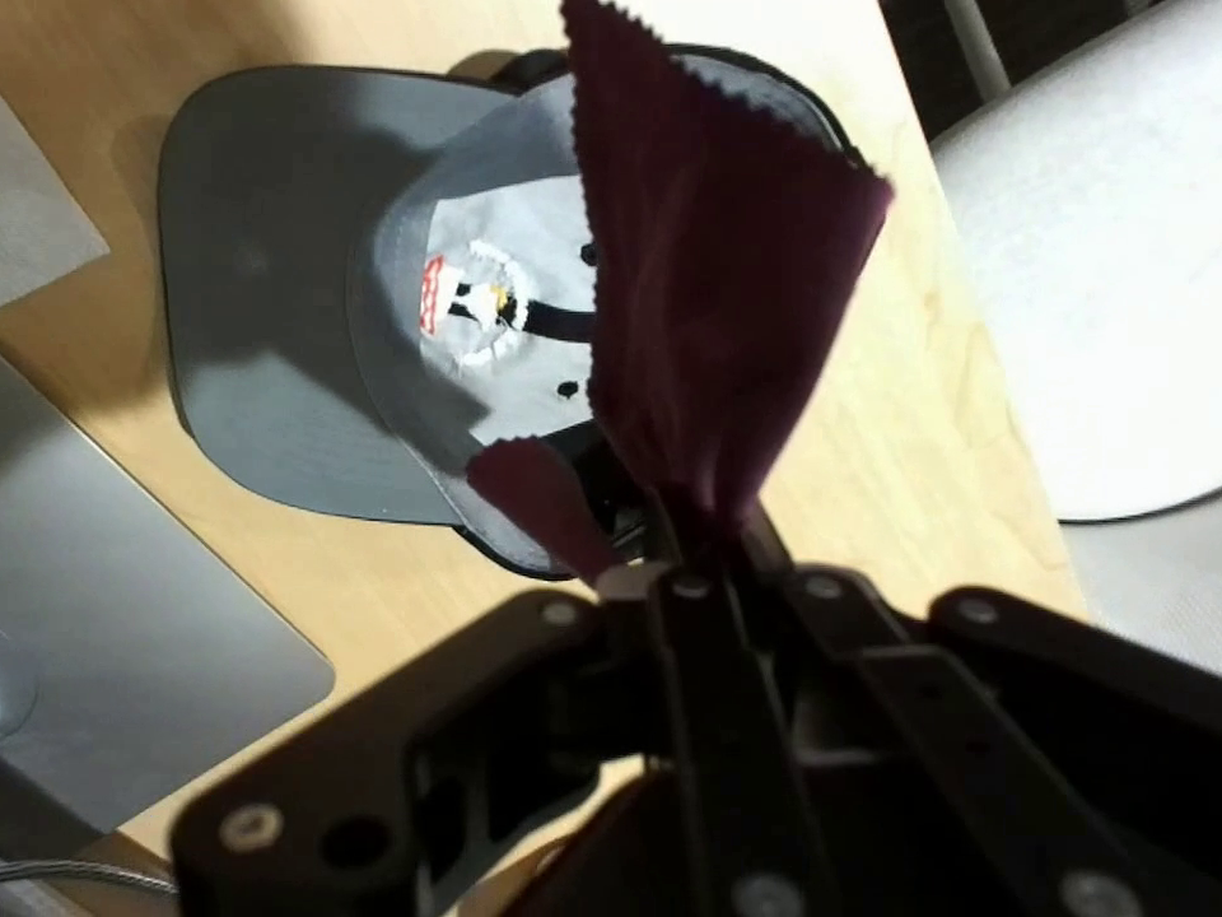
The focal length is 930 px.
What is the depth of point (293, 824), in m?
0.09
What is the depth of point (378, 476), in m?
0.37
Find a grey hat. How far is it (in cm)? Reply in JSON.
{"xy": [376, 220], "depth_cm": 34.4}
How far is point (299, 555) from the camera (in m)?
0.42
